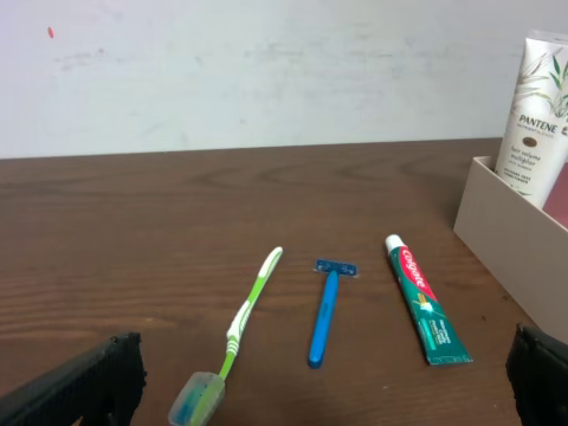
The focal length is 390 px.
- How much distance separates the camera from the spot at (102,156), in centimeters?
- approximately 59.2 cm
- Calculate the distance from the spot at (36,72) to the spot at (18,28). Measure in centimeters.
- approximately 5.2 cm
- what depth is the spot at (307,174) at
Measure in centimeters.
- approximately 54.1 cm
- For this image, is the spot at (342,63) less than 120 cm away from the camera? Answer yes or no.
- yes
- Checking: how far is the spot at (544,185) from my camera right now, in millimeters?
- approximately 317 mm
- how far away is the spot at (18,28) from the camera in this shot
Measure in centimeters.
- approximately 49.9 cm
